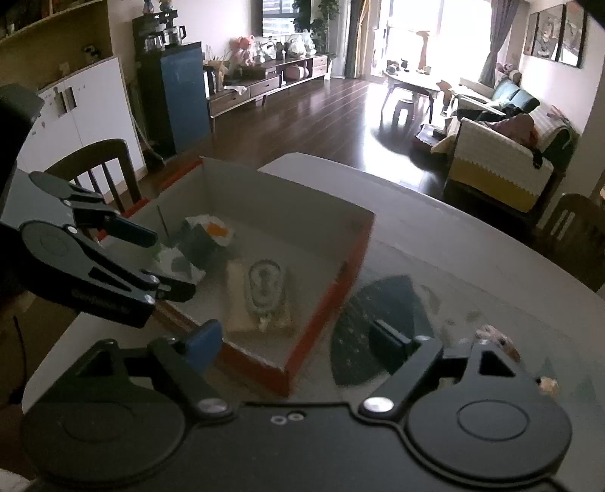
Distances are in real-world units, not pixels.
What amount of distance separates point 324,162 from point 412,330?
0.409 metres

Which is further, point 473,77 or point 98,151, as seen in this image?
point 473,77

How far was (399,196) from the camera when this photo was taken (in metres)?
0.522

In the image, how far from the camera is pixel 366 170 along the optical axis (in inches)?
79.17

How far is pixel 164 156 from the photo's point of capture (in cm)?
199.0

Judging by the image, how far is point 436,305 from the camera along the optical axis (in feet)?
1.187

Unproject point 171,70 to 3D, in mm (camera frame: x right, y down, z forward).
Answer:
(-917, -1386, 1581)

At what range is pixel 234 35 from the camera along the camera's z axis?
227.6cm

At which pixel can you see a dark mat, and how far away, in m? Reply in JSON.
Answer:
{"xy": [358, 321], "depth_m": 0.346}

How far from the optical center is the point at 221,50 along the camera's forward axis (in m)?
2.259

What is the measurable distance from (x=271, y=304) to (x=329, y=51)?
470.9 cm

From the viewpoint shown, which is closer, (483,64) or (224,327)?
(224,327)

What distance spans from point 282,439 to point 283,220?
0.368m

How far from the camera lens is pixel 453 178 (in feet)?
5.387

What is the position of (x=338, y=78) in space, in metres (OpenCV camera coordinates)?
(0.706, -2.995, 3.938)

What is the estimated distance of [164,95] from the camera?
1669 millimetres

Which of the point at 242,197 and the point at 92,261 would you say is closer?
the point at 92,261

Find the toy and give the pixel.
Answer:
[495, 339]

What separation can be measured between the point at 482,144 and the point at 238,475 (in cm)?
192.4

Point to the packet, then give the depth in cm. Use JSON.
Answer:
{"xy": [200, 242], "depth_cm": 35.5}
